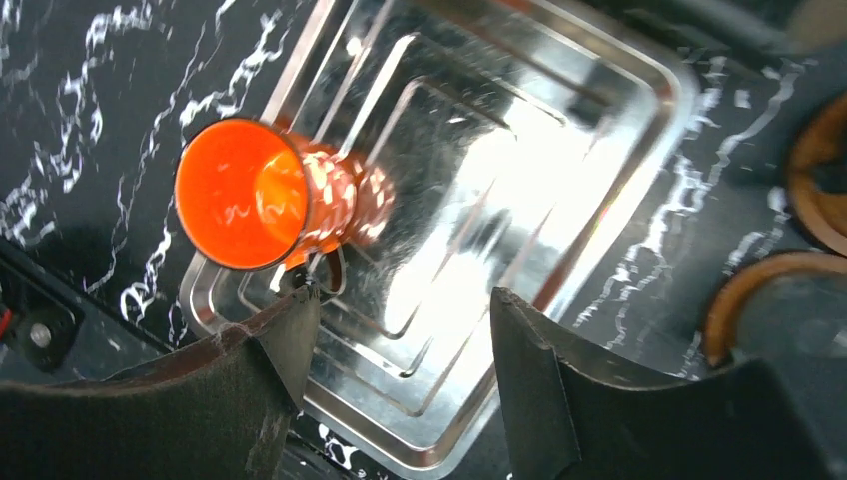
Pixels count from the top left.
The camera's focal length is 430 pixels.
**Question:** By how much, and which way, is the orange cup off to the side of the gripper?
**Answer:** Left 96 millimetres.

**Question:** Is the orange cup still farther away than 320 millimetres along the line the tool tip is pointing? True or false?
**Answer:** False.

